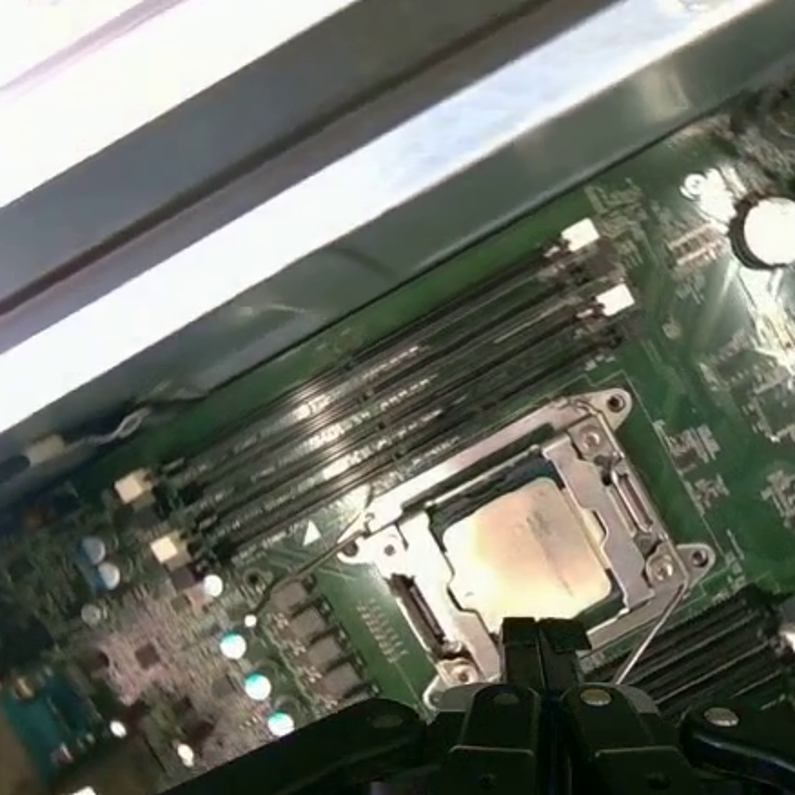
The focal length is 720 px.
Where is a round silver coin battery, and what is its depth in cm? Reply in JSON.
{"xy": [770, 229], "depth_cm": 21.5}
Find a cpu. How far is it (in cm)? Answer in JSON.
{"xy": [525, 556], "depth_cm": 22.0}
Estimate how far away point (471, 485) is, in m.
0.221
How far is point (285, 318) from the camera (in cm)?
20.5
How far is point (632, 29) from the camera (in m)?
0.070
